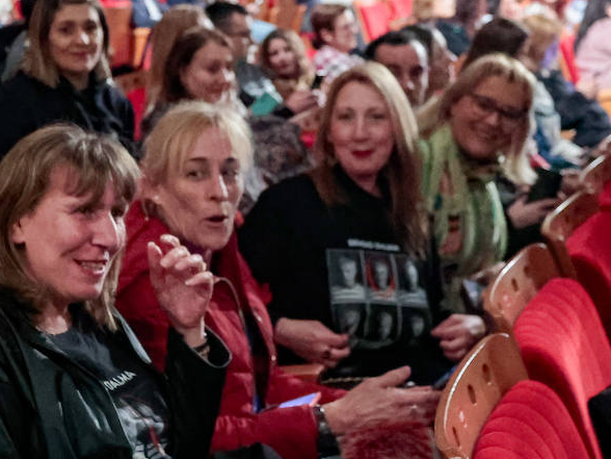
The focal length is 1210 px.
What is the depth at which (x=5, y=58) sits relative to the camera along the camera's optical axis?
4.24 m

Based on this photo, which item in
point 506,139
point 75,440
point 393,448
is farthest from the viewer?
point 506,139

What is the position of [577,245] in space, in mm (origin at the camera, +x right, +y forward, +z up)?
(616, 2827, -34)

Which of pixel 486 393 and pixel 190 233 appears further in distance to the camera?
pixel 190 233

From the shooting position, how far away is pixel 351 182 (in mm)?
2933

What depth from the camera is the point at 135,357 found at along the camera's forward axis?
1.92 metres

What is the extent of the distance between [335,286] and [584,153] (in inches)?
99.7

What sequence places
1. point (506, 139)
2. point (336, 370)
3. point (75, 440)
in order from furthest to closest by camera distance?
point (506, 139) → point (336, 370) → point (75, 440)

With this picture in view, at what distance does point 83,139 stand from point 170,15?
2.19 m

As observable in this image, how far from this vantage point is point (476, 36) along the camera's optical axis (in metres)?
4.69

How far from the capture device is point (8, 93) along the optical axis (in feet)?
11.3

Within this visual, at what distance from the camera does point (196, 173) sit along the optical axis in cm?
232

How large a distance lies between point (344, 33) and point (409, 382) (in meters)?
3.36

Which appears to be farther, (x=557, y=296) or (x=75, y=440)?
(x=557, y=296)

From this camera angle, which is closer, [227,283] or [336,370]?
[227,283]

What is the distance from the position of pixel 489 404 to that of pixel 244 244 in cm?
113

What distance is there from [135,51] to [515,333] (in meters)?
5.51

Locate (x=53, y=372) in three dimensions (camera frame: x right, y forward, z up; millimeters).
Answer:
(-343, 1640, -194)

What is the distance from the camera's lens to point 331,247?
2.85 meters

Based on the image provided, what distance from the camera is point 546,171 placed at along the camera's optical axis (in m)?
3.93

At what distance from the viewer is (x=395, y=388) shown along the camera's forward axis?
2.26 metres

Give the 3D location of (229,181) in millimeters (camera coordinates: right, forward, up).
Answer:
(-151, 2392, 94)

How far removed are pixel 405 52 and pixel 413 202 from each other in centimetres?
151
